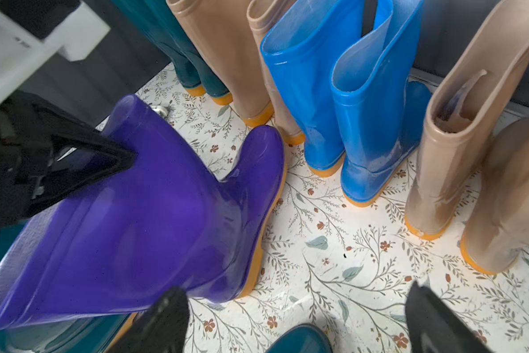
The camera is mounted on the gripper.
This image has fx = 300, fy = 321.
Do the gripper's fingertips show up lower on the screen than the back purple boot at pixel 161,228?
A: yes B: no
A: yes
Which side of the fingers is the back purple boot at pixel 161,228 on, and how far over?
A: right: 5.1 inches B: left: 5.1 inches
B: left: 5.1 inches
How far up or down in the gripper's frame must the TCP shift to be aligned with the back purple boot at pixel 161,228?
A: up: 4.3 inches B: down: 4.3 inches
B: down: 4.3 inches
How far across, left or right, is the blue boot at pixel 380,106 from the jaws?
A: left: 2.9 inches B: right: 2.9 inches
B: right: 2.9 inches
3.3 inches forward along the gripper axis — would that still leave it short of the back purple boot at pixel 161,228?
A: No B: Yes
B: Yes
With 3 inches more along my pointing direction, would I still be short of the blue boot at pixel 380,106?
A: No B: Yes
B: Yes
